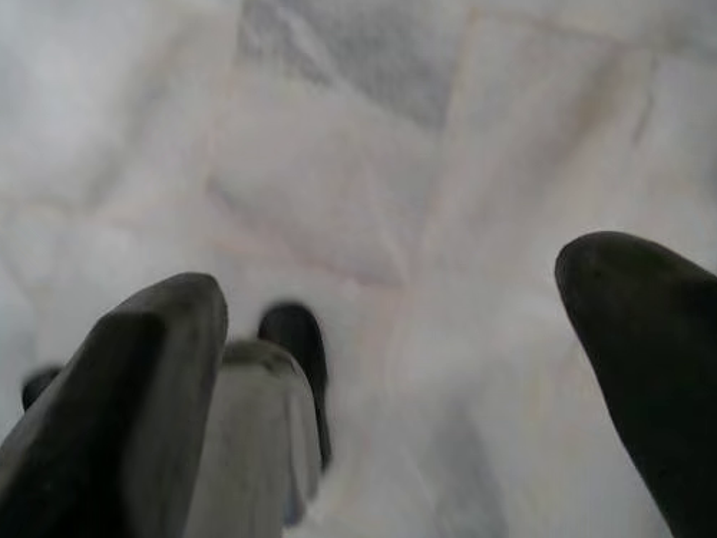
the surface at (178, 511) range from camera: 7 centimeters
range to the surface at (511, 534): 65 centimeters
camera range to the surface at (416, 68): 62 centimeters
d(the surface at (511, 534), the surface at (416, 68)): 52 centimeters
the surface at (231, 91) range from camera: 63 centimeters
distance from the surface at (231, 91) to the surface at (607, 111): 41 centimeters
